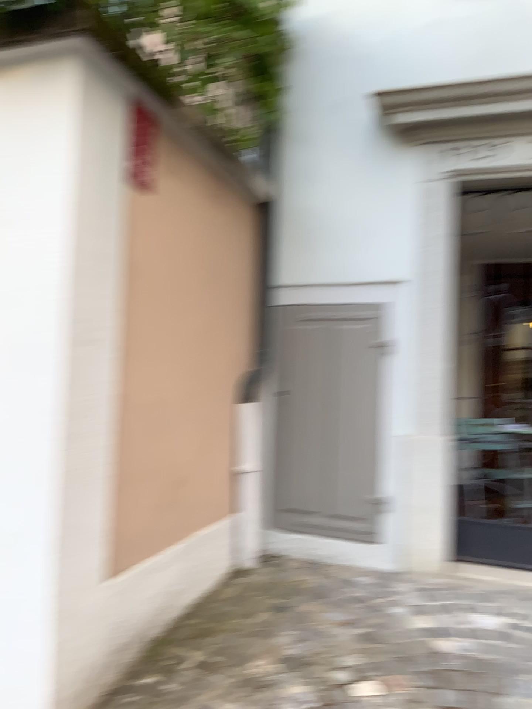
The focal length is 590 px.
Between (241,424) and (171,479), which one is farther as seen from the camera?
(241,424)

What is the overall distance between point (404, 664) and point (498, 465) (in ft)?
4.19

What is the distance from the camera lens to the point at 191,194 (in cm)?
237

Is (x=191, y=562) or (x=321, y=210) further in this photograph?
(x=321, y=210)

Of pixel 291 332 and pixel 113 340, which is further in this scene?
pixel 291 332

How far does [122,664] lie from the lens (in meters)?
1.96

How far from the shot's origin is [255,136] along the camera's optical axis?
2.84 m

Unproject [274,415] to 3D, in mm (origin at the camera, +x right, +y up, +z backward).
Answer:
(53, -384, -3309)

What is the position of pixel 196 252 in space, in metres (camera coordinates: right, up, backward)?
(-0.28, 0.39, -2.42)

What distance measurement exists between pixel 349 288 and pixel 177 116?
140cm

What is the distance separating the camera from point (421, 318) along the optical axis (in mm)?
3074

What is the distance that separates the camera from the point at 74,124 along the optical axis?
1.83 metres

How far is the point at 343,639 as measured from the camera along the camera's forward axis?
2.30 m

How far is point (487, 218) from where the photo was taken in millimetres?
3924

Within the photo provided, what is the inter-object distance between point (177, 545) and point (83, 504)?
0.65 metres

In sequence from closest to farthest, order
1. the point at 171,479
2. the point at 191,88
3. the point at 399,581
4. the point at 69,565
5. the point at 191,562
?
1. the point at 69,565
2. the point at 191,88
3. the point at 171,479
4. the point at 191,562
5. the point at 399,581

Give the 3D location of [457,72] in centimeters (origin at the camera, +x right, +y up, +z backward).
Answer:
(100, 143, -308)

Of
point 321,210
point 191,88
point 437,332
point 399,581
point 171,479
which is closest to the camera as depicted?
point 191,88

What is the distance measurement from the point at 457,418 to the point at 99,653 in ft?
6.38

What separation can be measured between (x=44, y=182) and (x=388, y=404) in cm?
201

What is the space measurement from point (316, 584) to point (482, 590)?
0.76m

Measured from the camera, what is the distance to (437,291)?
3021 mm

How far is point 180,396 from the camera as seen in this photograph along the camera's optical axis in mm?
2322
